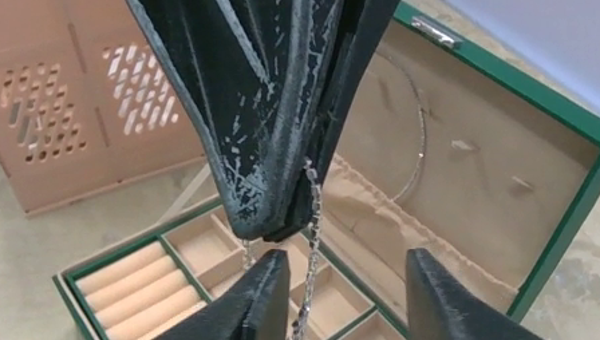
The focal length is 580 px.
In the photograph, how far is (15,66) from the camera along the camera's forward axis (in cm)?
44.1

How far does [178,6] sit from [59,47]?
33.4 centimetres

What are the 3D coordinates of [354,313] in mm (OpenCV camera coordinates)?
(38, 99, 396)

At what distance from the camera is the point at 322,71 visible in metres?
0.13

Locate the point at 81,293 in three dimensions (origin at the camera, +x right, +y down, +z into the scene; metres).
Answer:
(-0.143, 0.082, 0.392)

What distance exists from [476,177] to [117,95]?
0.30 m

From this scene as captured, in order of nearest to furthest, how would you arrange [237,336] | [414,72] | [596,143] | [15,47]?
[237,336]
[596,143]
[414,72]
[15,47]

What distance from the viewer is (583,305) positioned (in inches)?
17.56

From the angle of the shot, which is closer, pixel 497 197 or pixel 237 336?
pixel 237 336

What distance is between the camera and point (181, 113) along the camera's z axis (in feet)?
1.75

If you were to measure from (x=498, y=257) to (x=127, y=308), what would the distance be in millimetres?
240

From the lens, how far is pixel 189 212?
44.5cm

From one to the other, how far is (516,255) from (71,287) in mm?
285

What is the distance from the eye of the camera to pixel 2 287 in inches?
18.53

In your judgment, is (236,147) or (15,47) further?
(15,47)

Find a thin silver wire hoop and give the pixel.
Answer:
(421,118)

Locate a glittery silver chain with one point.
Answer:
(304, 324)

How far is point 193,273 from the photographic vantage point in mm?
406

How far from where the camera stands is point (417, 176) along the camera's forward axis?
0.37 metres
